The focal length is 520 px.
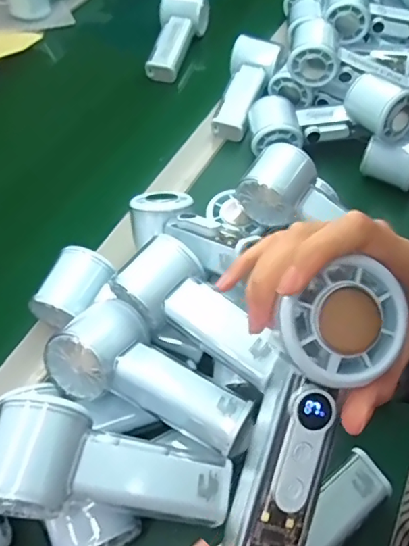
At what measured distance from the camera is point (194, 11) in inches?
27.72

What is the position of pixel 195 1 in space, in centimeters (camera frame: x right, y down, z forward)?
(-1.5, -38.5, 69.7)

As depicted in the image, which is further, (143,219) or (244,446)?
(143,219)

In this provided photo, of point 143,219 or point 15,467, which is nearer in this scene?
point 15,467

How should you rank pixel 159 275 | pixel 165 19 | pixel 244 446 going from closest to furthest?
1. pixel 244 446
2. pixel 159 275
3. pixel 165 19

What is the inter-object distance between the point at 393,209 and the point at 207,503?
0.373 meters

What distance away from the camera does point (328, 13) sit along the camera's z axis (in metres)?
0.609

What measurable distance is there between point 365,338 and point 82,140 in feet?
2.473

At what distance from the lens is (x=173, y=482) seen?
360 mm

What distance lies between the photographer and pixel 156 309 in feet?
1.353

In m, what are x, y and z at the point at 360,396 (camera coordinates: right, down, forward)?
(0.067, 0.052, 0.227)

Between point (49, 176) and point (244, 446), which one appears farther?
point (49, 176)

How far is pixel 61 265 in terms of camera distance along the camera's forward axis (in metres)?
0.467

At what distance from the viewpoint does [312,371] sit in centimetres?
22.5

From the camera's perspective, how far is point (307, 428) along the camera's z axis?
232 mm

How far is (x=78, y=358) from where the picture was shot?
1.293 feet

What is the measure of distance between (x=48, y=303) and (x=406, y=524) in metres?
0.420

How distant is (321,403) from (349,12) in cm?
53.6

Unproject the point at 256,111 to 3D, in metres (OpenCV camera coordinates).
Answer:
(0.061, -0.189, 0.585)

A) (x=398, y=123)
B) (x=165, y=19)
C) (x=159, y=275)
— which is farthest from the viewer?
(x=165, y=19)

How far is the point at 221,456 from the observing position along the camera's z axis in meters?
0.378

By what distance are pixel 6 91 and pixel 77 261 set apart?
0.464 m

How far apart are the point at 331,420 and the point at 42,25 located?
747mm
